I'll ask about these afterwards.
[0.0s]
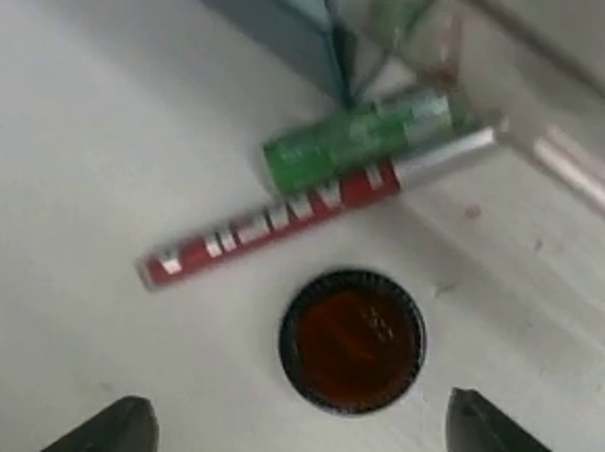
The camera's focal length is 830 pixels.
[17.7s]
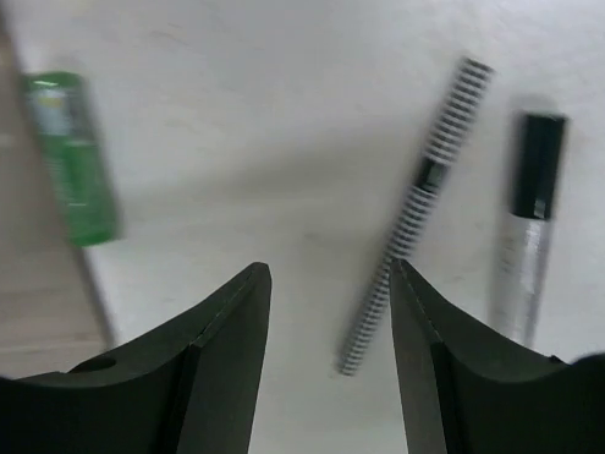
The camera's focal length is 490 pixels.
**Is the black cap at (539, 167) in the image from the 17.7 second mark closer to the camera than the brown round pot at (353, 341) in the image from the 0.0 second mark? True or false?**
True

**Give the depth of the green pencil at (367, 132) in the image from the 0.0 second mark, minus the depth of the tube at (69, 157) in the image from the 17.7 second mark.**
9.3 centimeters

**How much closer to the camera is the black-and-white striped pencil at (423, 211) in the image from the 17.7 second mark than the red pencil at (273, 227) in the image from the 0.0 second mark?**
11.1 centimeters

